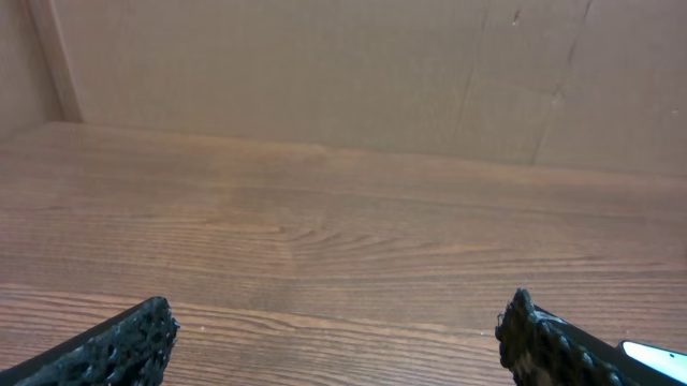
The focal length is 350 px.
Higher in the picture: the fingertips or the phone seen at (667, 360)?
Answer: The fingertips.
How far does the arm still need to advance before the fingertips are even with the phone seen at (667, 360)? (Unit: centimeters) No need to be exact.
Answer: Approx. 12cm.
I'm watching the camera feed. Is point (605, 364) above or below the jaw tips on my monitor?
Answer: Below.
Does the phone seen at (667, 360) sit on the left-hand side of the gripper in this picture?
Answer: No
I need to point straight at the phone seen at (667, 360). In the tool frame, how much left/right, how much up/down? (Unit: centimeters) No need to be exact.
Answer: Right 26cm and down 17cm.
